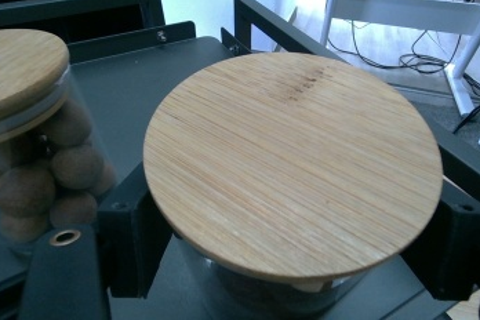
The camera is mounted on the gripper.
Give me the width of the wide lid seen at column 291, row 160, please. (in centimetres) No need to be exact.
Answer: 5cm
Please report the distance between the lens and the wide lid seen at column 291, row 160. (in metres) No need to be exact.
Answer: 0.06m
